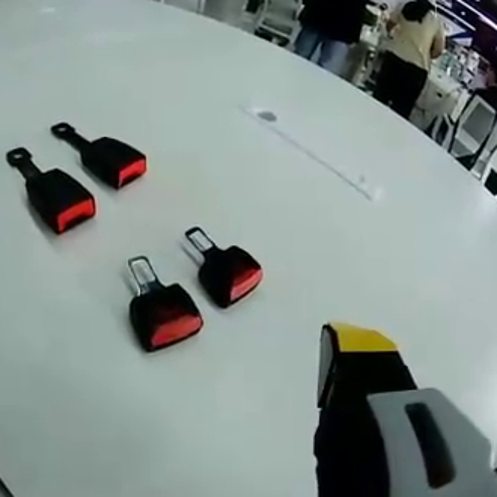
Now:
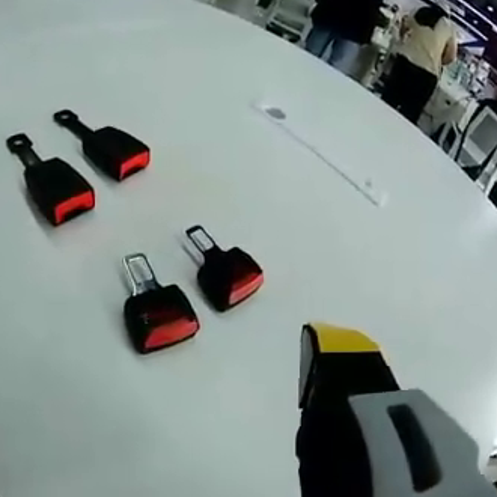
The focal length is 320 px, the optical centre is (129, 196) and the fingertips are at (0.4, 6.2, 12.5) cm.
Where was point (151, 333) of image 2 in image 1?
[156, 331]
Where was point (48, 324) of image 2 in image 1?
[55, 328]
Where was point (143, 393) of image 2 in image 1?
[150, 392]
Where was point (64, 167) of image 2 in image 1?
[64, 178]
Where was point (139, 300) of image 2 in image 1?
[143, 300]
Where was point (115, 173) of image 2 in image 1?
[113, 181]
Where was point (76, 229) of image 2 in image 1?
[78, 236]
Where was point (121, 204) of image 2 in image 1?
[121, 210]
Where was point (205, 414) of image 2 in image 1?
[213, 409]
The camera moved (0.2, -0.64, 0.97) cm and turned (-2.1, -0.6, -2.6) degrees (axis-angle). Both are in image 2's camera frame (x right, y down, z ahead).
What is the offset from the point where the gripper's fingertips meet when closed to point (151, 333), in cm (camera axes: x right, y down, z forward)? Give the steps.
Match in image 1: (156, 331)
Lens distortion: small
With the camera's turn undone = (156, 331) rotated by (2.1, 0.6, 2.6) degrees = (153, 319)
Disparity in y = 319 - 333 = -14 px
Pixels from centre = 319 - 196 = 123 px
Depth = (focal length · move down - pixels from centre · move ahead) / disparity = (320 · (-0.64) - 123 · 0.97) / (-14) = (-204.8 - 119.31) / (-14) = -324.11 / (-14) = 23.2 cm
Right of the camera ≈ 1.7 cm
Down from the camera ≈ 10.6 cm
From the fingertips = (right, down, depth) - fingertips = (1.7, 10.6, 23.2) - (0.4, 6.2, 12.5) = (1.3, 4.4, 10.7) cm
Would the fingertips close on that exact spot? no
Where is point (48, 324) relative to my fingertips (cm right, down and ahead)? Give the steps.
Match in image 1: (55, 328)
Lens distortion: noticeable, but triangulation still works here
With the camera's turn undone = (55, 328) rotated by (2.1, 0.6, 2.6) degrees = (54, 311)
Disparity in y = 311 - 324 = -13 px
Pixels from centre = 311 - 196 = 115 px
Depth = (focal length · move down - pixels from centre · move ahead) / disparity = (320 · (-0.64) - 115 · 0.97) / (-13) = (-204.8 - 111.55) / (-13) = -316.35 / (-13) = 24.3 cm
Right of the camera ≈ -6.6 cm
Down from the camera ≈ 10.6 cm
From the fingertips = (right, down, depth) - fingertips = (-6.6, 10.6, 24.3) - (0.4, 6.2, 12.5) = (-7.0, 4.4, 11.8) cm
Would the fingertips close on that exact spot? no
